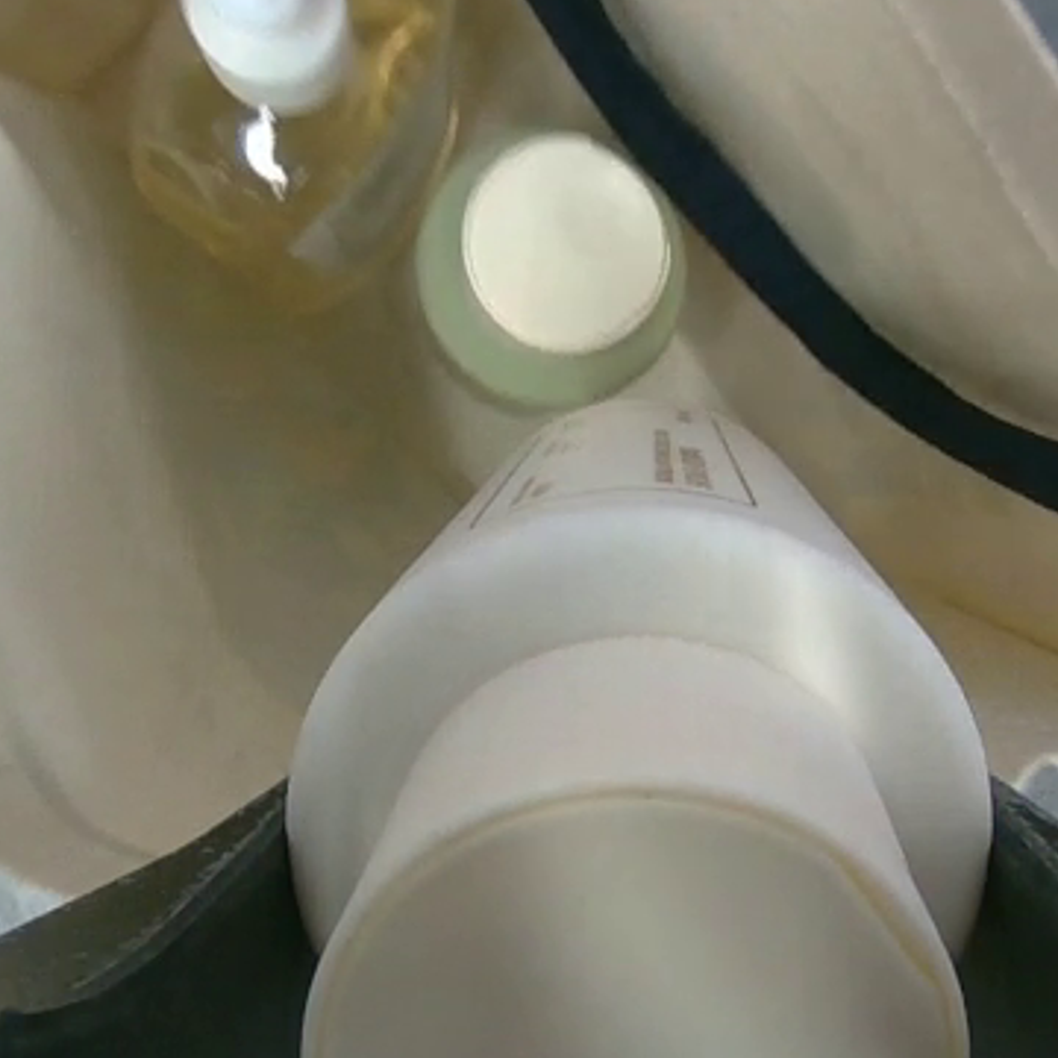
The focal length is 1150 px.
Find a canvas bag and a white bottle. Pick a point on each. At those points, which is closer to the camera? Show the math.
Canvas bag: at (66, 512), depth ≈ 21.5 cm
White bottle: at (642, 797), depth ≈ 8.0 cm
Depths: 8.0 < 21.5
Answer: white bottle
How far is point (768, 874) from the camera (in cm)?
8.1
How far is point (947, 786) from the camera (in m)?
0.12
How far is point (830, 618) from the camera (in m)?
0.11
